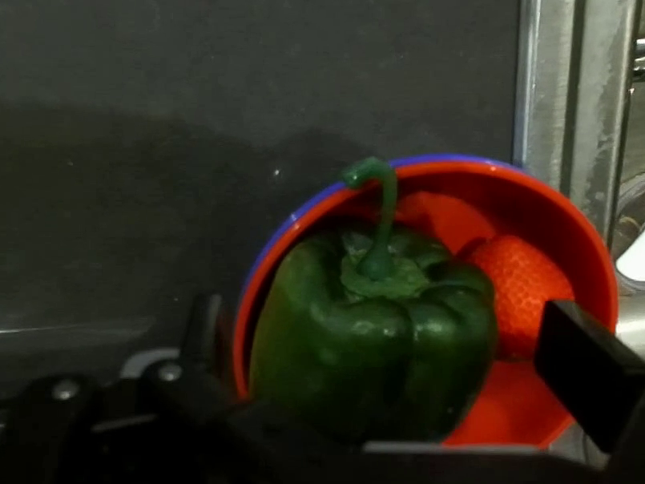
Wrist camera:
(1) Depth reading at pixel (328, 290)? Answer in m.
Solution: approximately 0.18m
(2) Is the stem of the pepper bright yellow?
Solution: No, the stem is green.
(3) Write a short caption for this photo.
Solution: Produce in a bowl beside a sink
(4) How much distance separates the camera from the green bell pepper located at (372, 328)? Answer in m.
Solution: approximately 0.17m
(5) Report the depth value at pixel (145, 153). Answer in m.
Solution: approximately 0.23m
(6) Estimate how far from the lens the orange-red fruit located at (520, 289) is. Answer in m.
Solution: approximately 0.21m
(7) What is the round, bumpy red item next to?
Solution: It is next to the pepper, inside the red bowl.
